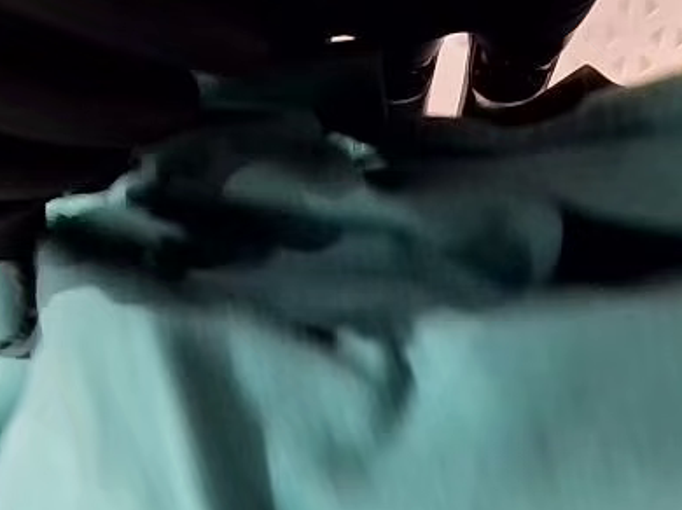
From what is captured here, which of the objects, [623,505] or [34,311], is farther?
[34,311]

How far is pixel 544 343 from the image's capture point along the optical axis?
5.7 centimetres

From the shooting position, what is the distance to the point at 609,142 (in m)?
0.068

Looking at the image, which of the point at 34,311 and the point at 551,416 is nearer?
the point at 551,416

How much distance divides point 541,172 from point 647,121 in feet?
0.044

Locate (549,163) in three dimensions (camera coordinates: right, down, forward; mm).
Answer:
(26, -11, 69)

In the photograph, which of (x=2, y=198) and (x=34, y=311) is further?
(x=34, y=311)

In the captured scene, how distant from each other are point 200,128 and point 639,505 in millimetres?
77

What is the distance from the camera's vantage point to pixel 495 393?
0.186 feet

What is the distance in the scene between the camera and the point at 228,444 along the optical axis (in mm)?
59

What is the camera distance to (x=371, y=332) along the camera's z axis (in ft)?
0.198

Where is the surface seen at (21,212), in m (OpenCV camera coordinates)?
(-0.042, -0.006, 0.068)

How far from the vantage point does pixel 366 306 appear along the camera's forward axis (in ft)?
0.207

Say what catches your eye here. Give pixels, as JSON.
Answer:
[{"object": "teal cloth", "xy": [389, 451]}]

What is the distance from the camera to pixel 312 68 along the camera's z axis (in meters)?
0.084

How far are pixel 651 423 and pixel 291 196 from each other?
0.051 m

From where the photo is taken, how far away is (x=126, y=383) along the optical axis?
0.212ft
